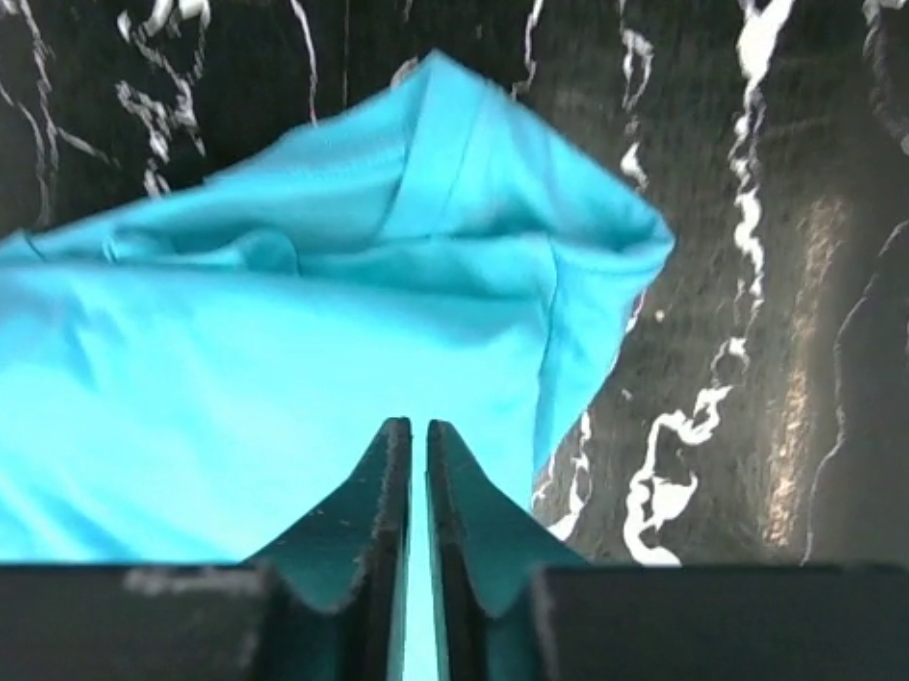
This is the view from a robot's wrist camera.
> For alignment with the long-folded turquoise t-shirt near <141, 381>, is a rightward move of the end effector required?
Nope.
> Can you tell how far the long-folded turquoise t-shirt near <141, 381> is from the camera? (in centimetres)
~23.5 cm.
